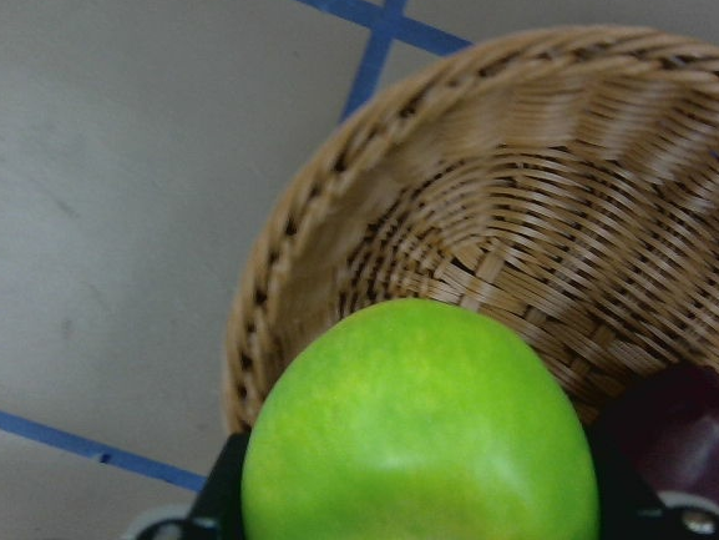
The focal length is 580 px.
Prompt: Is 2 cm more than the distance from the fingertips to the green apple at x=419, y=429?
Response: Nope

